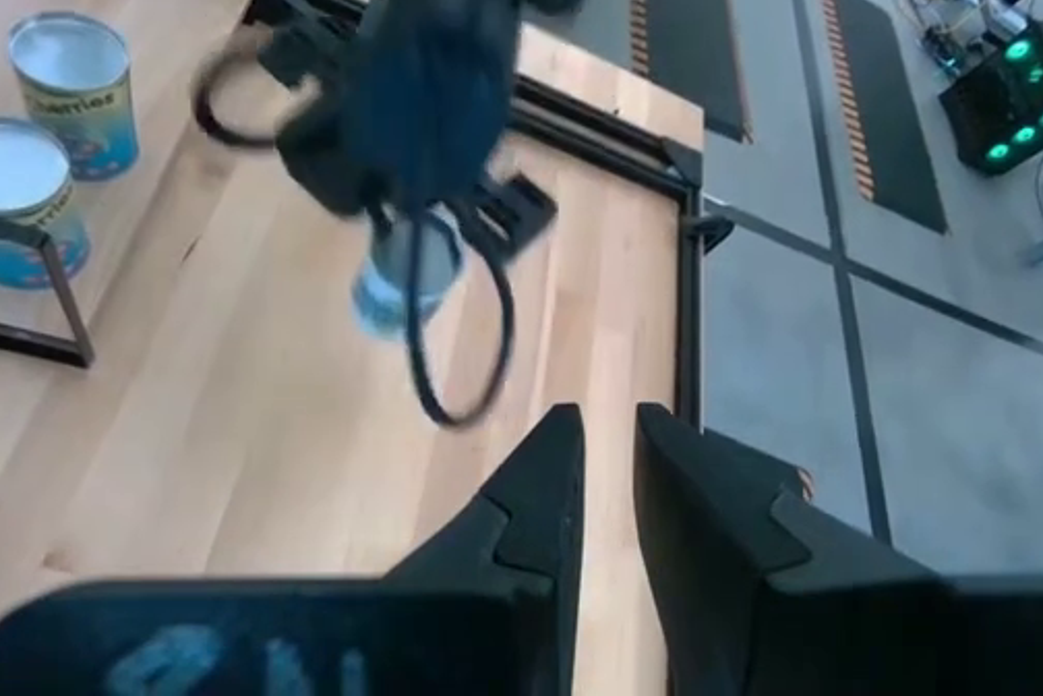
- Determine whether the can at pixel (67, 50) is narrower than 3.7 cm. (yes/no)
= No
